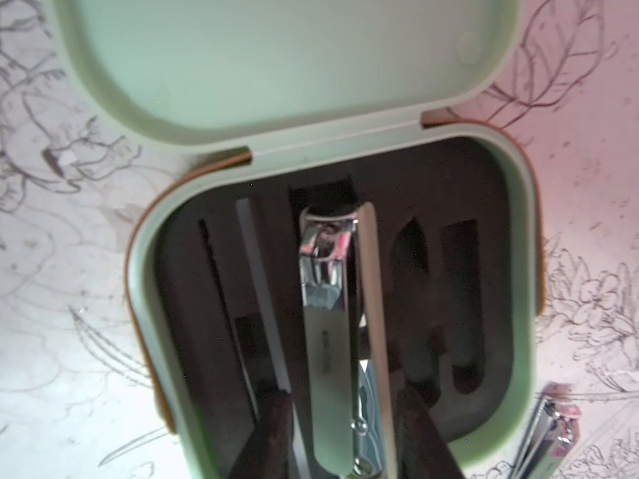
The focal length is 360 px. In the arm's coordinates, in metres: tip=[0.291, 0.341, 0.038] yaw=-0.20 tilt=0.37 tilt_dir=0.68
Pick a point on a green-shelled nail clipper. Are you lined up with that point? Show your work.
Green-shelled nail clipper: at (328, 326)
Spot straight below the gripper: (344, 402)
Gap right in the picture: about -0.004 m
Gap up in the picture: about 0.021 m
Picture right, in the arm's axes = (cos(yaw), sin(yaw)) = (cos(-0.20), sin(-0.20)) = (0.980, -0.199)
Picture up, in the arm's axes = (-sin(yaw), cos(yaw)) = (0.199, 0.980)
Move = gap right * picture right + gap up * picture up = -0.004 * (0.980, -0.199) + 0.021 * (0.199, 0.980) = (0.000, 0.021) m
Goal = tip + move = (0.291, 0.341) + (0.000, 0.021) = (0.291, 0.362) m
Distance to move = sqrt(0.000^2 + 0.021^2) = 0.021 m
Lined up (within 0.02 m)? 0.021 >= 0.02, so no
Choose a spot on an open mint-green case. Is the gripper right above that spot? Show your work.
Open mint-green case: at (525, 249)
Spot straight below the gripper: (344, 402)
Gap right in the picture: about 0.059 m
Gap up in the picture: about 0.034 m
Picture right, in the arm's axes = (cos(yaw), sin(yaw)) = (cos(-0.20), sin(-0.20)) = (0.980, -0.199)
Picture up, in the arm's axes = (-sin(yaw), cos(yaw)) = (0.199, 0.980)
Move = gap right * picture right + gap up * picture up = 0.059 * (0.980, -0.199) + 0.034 * (0.199, 0.980) = (0.065, 0.022) m
Goal = tip + move = (0.291, 0.341) + (0.065, 0.022) = (0.356, 0.363) m
Distance to move = sqrt(0.065^2 + 0.022^2) = 0.069 m
Lined up (within 0.02 m)? 0.069 >= 0.02, so no
